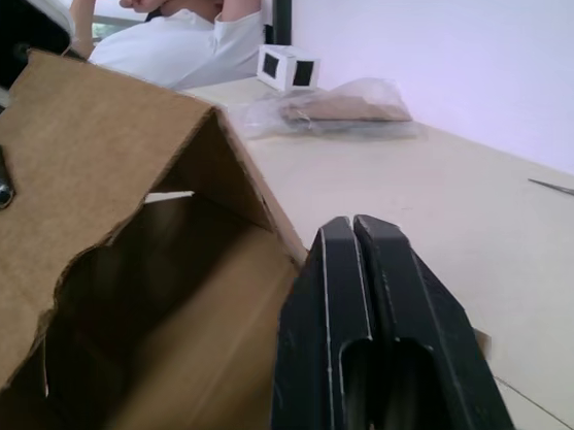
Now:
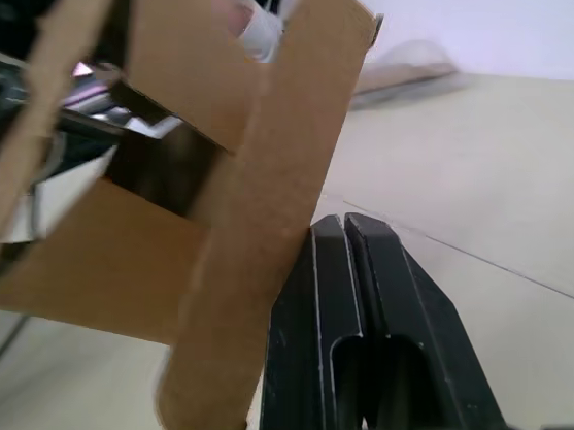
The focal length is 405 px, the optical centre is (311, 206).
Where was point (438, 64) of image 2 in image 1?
[393, 107]
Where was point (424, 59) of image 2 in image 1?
[381, 100]
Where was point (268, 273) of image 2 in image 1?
moved
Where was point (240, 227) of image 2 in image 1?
moved
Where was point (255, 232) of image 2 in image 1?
moved
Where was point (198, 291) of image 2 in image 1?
on the gripper
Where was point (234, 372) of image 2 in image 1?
on the gripper
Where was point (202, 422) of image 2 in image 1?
on the gripper
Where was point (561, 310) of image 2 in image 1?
hidden
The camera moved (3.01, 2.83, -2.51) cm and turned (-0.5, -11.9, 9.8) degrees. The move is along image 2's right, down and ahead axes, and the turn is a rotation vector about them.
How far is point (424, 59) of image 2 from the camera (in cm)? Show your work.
Same point in image 1: (381, 100)
Lens distortion: small
Corrected for the turn = (381, 100) rotated by (0.5, 11.9, -9.8) degrees = (451, 72)
Parallax in x = 451 - 424 = 27 px
Pixels from centre = 451 - 311 = 140 px
Depth = (focal length · move right - pixels from centre · move ahead) / parallax = (405 · 3.01 - 140 · (-2.51)) / 27 = (1219.05 - (-351.4)) / 27 = 1570.45 / 27 = 58.2 cm
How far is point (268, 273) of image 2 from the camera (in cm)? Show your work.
Same point in image 1: it moved, so can't triangulate
Depth ≈ 8.0 cm
